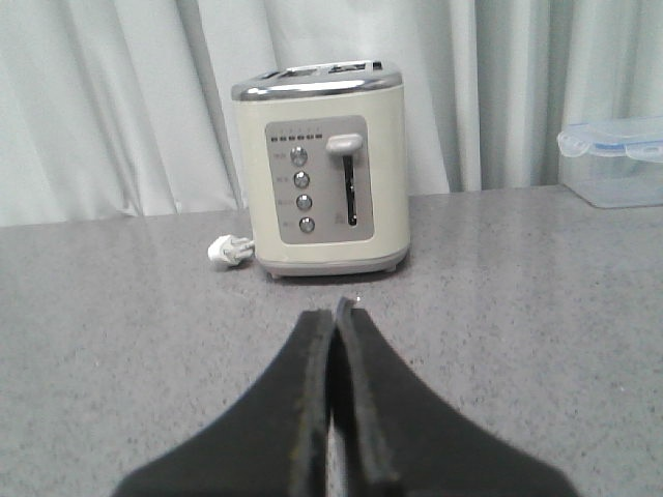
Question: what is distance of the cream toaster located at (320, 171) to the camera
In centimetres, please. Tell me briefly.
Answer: Approximately 42.3 centimeters.

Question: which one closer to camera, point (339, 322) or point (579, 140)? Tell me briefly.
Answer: Looks like point (339, 322).

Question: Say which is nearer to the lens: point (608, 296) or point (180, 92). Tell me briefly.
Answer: Closer: point (608, 296)

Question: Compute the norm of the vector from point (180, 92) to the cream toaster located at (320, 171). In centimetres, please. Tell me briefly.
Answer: Looks like 32.7 centimeters.

